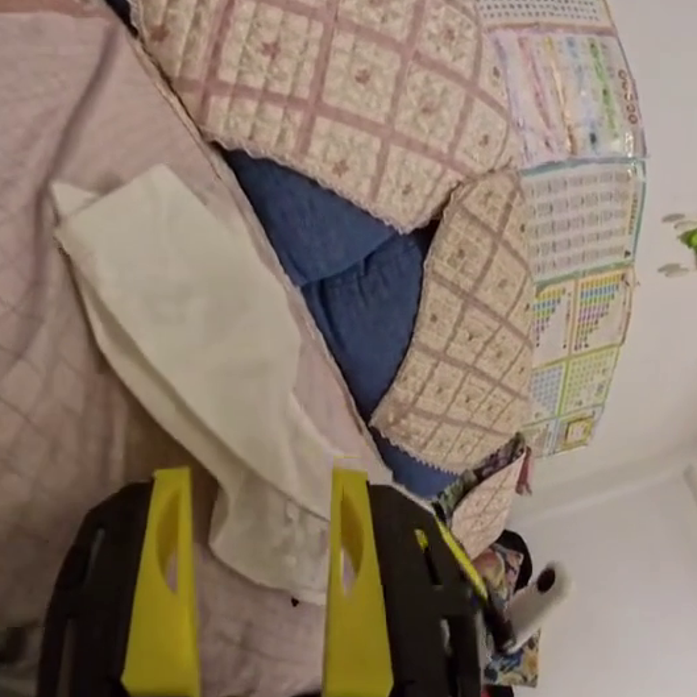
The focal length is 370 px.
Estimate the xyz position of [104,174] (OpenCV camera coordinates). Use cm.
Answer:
(-17.8, -15.4, 24.8)

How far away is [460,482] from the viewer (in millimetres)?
1622

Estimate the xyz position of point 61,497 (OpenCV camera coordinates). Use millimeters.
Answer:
(-127, 59, 122)

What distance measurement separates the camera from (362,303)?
87.1cm

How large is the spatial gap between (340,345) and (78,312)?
0.747 m

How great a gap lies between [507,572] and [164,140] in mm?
2821

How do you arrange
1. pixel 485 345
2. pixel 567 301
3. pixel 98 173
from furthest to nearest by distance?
pixel 567 301
pixel 485 345
pixel 98 173

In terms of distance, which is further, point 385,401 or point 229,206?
point 385,401

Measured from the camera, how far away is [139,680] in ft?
0.130

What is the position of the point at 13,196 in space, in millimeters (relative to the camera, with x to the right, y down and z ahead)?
(-174, -104, 150)

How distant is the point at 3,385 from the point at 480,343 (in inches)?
42.61

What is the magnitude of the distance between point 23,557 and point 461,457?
1.398 meters

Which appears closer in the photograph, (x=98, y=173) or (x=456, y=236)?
(x=98, y=173)

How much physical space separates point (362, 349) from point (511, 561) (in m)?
2.275

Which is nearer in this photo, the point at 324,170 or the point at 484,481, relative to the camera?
the point at 324,170

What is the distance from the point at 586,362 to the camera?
6.059ft

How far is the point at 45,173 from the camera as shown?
7.15 inches

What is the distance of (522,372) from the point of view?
1245 millimetres

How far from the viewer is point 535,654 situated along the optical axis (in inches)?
68.85

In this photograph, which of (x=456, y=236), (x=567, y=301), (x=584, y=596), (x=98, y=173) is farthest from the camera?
(x=584, y=596)

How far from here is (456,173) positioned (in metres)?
0.799

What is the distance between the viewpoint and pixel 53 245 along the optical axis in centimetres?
16.9
